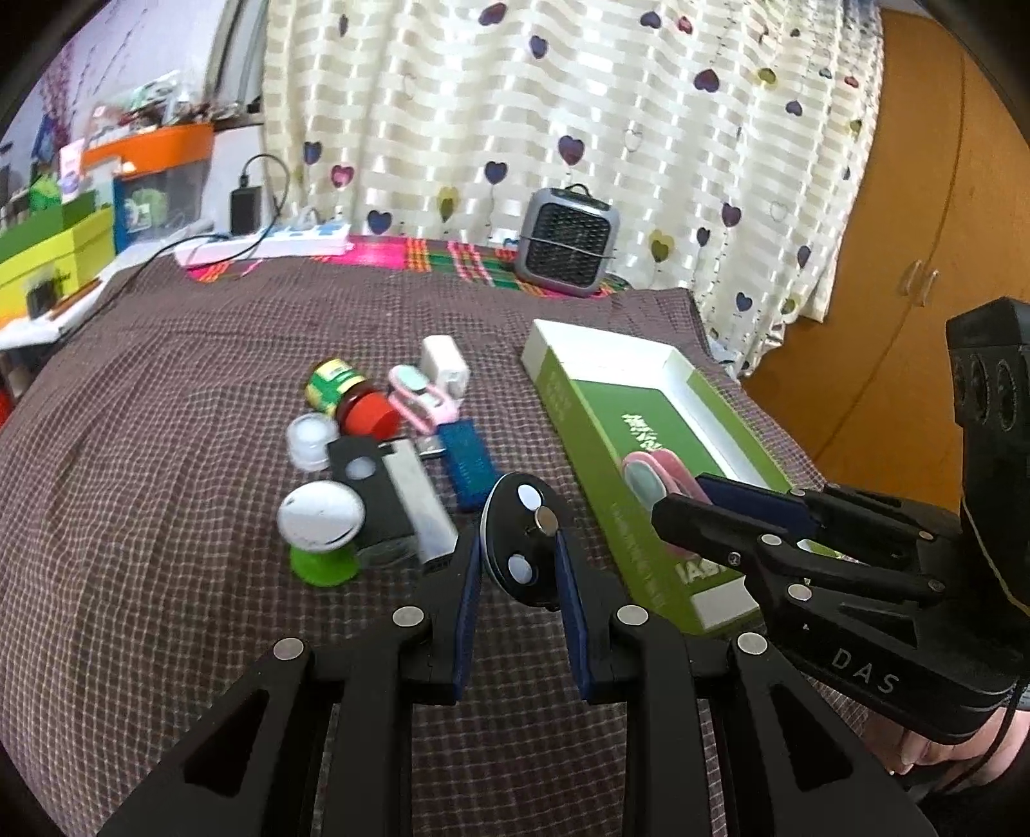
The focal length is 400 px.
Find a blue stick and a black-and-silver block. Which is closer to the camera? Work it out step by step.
Blue stick: at (467, 460), depth ≈ 20.3 cm
Black-and-silver block: at (386, 496), depth ≈ 16.5 cm
Comparison: 16.5 < 20.3
Closer to the camera: black-and-silver block
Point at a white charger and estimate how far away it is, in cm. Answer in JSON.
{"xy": [444, 364], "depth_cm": 23.2}
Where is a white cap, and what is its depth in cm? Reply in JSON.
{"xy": [311, 440], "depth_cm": 18.0}
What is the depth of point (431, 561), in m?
0.163
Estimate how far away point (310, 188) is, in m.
0.535
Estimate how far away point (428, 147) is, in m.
0.554
